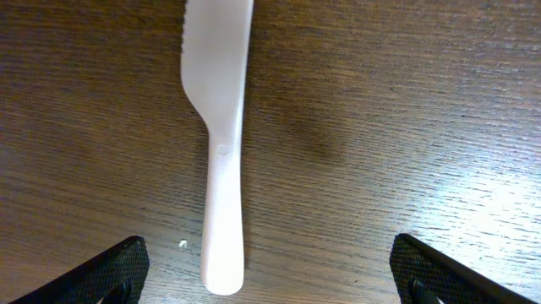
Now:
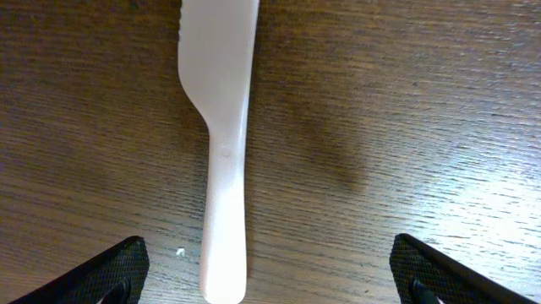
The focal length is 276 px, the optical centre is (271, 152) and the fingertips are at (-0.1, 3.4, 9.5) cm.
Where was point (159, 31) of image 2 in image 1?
[164, 44]
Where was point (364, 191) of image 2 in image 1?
[350, 186]
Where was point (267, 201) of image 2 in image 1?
[262, 195]
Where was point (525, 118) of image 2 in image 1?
[491, 119]
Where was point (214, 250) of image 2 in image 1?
[213, 244]
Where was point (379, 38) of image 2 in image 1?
[357, 49]
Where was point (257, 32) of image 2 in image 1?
[250, 44]
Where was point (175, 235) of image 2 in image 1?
[178, 228]
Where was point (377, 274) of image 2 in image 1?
[365, 265]
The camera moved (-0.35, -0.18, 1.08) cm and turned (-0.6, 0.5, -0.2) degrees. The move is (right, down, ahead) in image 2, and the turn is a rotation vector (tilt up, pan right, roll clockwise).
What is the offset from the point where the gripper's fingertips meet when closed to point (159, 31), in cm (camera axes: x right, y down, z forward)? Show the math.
Same point in image 1: (164, 44)
Lens distortion: small
Corrected for the turn = (164, 44) rotated by (0.6, -0.5, 0.2) degrees = (161, 40)
Parallax in y = 40 - 31 = 9 px, too small to triangulate
Depth by eye ~ 8.2 cm
Right of the camera = (x - centre x) * depth / focal length = (159 - 271) * 8.2 / 276 = -3.3 cm
Down from the camera = (y - centre y) * depth / focal length = (31 - 152) * 8.2 / 276 = -3.6 cm
Offset = (right, down, depth) - fingertips = (-3.3, -3.6, 8.2) - (-0.1, 3.4, 9.5) = (-3.2, -7.0, -1.3) cm
Would closing now pinch that exact spot? no
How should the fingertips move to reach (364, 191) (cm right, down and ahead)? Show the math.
Same point in image 1: (350, 186)
Lens distortion: small
Corrected for the turn = (350, 186) rotated by (0.6, -0.5, 0.2) degrees = (347, 183)
Parallax in x = 347 - 364 = -17 px
Pixels from centre = 347 - 271 = 76 px
Depth = (focal length * move right - pixels from centre * move ahead) / parallax = (276 * (-0.35) - 76 * 1.08) / (-17) = (-96.6 - 82.08) / (-17) = -178.68 / (-17) = 10.5 cm
Right of the camera = (x - centre x) * depth / focal length = (364 - 271) * 10.5 / 276 = 3.5 cm
Down from the camera = (y - centre y) * depth / focal length = (191 - 152) * 10.5 / 276 = 1.5 cm
Offset = (right, down, depth) - fingertips = (3.5, 1.5, 10.5) - (-0.1, 3.4, 9.5) = (3.6, -1.9, 1.0) cm
Would closing now pinch that exact spot? no
